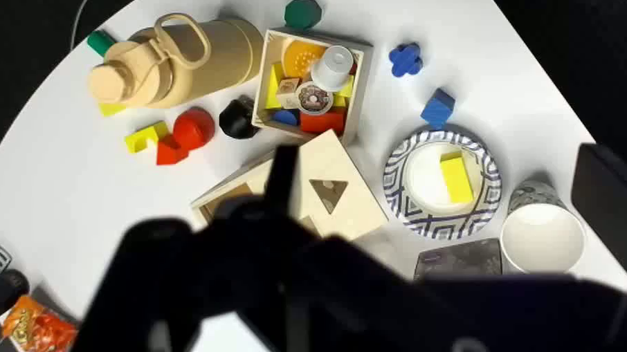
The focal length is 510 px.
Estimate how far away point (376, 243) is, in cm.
73.8
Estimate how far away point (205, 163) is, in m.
0.79
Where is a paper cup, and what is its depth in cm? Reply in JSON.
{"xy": [542, 237], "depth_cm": 61.4}
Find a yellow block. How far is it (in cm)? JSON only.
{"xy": [457, 178], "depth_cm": 66.3}
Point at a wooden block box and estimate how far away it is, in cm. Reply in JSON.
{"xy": [353, 210], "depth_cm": 58.6}
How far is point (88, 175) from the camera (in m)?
0.85
